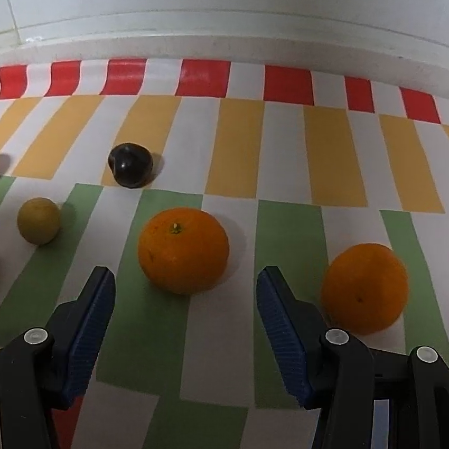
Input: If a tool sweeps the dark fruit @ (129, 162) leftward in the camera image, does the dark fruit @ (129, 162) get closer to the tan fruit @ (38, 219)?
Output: yes
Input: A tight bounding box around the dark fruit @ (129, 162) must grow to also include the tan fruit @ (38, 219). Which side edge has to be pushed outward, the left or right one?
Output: left
